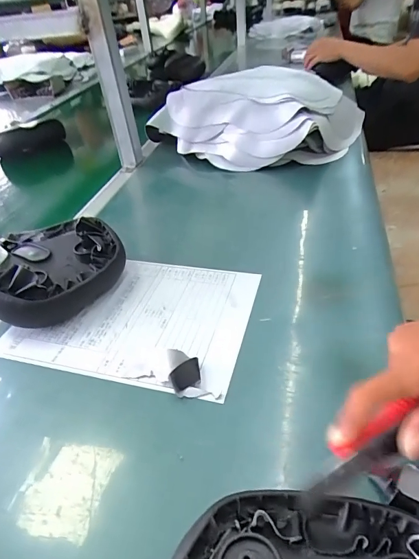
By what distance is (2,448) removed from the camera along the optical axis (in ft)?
1.19

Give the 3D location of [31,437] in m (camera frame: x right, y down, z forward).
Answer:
(-0.172, 0.153, 0.371)

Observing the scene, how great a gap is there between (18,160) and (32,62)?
0.82m

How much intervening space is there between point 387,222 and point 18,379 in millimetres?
900

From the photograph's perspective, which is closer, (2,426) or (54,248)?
(2,426)

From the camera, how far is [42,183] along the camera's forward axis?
1.13 meters

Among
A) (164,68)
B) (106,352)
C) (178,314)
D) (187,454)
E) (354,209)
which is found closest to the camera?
(187,454)

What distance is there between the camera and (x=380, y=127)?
111.7 cm

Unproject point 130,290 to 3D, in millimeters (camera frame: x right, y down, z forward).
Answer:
(-109, 16, 532)

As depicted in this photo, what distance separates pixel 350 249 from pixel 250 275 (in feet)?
0.53

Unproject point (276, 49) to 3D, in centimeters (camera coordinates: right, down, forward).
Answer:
(38.4, -131.8, 219.5)

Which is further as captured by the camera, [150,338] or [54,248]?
[54,248]

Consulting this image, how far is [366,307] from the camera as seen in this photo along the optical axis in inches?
18.43

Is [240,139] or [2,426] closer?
[2,426]

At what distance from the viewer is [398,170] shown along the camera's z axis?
113.1 centimetres

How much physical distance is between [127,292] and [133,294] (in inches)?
0.41

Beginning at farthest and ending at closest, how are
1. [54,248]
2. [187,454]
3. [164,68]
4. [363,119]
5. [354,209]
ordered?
[164,68], [363,119], [354,209], [54,248], [187,454]

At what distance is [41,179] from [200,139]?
21.20 inches

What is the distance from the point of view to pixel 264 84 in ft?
2.70

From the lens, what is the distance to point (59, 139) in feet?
3.51

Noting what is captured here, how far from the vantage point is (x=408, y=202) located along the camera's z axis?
1.04 metres

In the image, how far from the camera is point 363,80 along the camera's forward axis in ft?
5.44

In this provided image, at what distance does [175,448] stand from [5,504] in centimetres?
14.8
